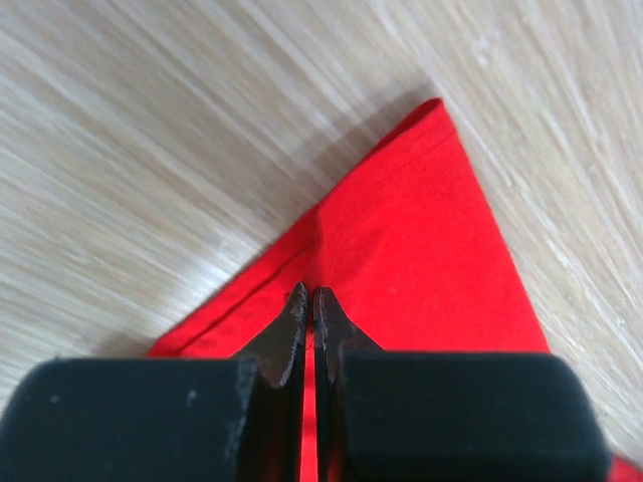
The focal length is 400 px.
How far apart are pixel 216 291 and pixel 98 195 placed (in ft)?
0.20

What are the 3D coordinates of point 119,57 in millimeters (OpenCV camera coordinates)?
(-67, -62, 129)

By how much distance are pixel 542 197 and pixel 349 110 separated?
4.84 inches

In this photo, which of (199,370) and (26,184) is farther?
(26,184)

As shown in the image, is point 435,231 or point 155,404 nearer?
point 155,404

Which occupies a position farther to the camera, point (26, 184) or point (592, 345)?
point (592, 345)

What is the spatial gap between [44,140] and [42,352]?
9.2 cm

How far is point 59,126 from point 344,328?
11.8cm

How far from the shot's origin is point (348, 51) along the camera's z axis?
15.0 cm

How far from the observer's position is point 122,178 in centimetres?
14.6

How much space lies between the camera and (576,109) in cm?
19.3

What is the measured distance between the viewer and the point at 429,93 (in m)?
0.17

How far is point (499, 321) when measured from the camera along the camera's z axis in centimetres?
24.3

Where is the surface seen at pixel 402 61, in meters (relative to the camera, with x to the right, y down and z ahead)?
(0.032, -0.073, 0.158)

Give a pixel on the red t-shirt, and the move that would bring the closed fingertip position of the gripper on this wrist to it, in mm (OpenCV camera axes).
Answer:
[422, 261], offset (55, -9, 57)

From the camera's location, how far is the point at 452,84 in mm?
168

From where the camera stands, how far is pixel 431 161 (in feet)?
0.59

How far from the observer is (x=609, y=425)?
0.36 m
